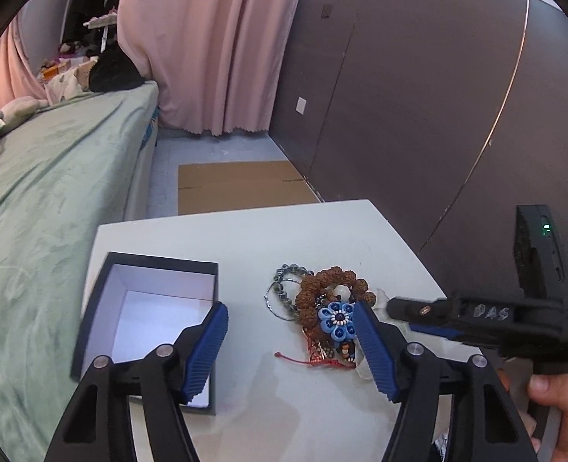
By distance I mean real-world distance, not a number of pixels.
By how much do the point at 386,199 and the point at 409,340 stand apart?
2.198 feet

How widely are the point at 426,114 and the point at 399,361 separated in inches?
30.37

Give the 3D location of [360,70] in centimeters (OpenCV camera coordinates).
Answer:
(31.1, -67.5, 79.1)

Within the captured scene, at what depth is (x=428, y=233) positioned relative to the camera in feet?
2.12

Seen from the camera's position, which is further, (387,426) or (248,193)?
(248,193)

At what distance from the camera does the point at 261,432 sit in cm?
14.0

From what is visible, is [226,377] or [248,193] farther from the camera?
[248,193]

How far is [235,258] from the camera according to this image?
273mm

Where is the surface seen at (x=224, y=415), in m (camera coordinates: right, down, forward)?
(-0.050, 0.149, 0.146)

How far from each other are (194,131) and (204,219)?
145.7 centimetres

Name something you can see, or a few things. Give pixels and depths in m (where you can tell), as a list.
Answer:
- open black box (152, 324): 0.189 m
- brown bead bracelet (332, 282)
- green bed (48, 193)
- grey bead chain (282, 290)
- dark panelled wall (427, 112): 0.573 m

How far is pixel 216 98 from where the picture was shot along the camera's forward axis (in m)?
1.32

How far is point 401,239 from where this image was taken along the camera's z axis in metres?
0.35

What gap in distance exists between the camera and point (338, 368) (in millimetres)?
195

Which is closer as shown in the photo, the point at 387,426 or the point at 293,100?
the point at 387,426

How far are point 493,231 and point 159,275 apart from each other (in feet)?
2.31

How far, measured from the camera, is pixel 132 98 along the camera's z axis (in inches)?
30.12

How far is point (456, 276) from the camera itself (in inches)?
21.93
